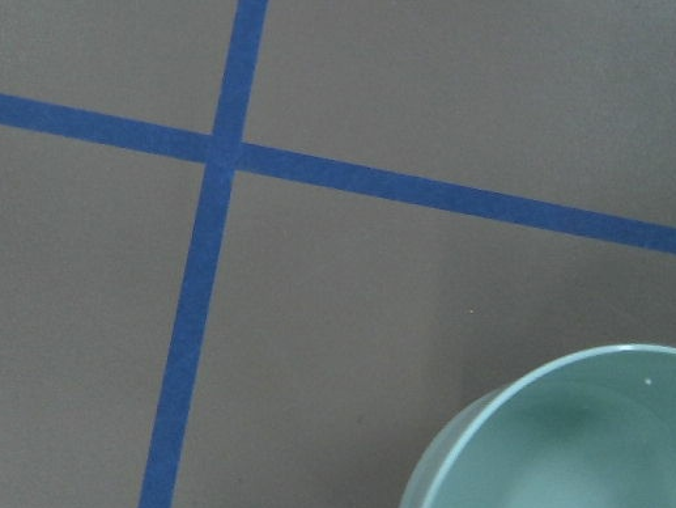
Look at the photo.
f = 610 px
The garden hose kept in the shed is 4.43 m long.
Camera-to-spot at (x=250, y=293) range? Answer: Approx. 20.8 cm.
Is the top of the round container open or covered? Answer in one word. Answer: Open
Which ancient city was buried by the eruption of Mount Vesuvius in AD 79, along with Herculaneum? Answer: Pompeii
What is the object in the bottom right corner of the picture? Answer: It is a pale green, round, open-topped container, like a cup or bowl.
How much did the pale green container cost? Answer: The photo can't tell me that.
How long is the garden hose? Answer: 4.43 m
